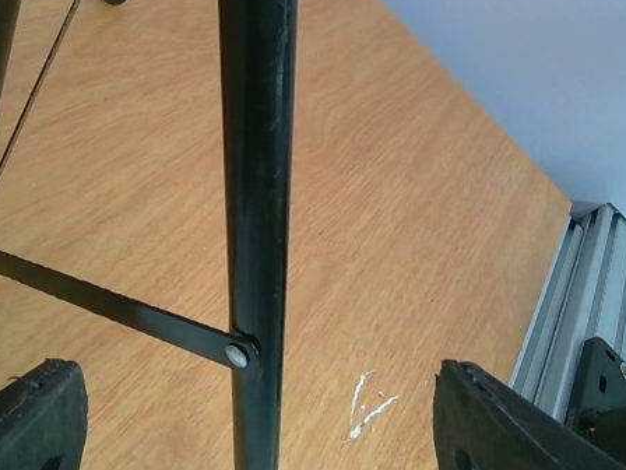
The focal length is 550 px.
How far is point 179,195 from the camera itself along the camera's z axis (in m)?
0.30

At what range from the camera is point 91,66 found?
0.31 metres

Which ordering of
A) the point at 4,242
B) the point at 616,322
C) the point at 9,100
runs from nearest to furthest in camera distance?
the point at 4,242
the point at 9,100
the point at 616,322

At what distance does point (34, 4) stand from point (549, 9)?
0.47 metres

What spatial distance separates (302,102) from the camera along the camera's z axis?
0.41 metres

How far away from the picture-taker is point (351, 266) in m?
0.36

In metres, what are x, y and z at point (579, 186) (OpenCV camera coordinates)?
(0.289, -0.054, 0.625)

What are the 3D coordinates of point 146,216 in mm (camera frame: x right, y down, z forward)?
(-89, -10, 285)

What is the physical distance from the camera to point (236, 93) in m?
0.10

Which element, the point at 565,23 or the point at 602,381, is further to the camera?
the point at 565,23

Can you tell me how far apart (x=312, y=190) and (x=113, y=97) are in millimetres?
140

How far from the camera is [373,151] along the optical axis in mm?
428

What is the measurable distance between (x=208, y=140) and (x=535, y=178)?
36.2 centimetres

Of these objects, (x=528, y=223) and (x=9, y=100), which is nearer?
(x=9, y=100)

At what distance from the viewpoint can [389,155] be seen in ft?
1.44

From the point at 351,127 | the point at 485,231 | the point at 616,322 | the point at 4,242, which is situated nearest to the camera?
the point at 4,242

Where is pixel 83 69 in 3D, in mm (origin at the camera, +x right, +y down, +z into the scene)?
(-136, -98, 305)

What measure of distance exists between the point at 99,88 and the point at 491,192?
1.126 ft

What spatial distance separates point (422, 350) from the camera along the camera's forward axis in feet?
1.17

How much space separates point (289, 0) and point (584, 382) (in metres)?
0.42

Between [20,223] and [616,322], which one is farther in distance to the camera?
[616,322]

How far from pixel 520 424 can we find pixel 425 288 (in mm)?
310

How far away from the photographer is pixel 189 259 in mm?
289
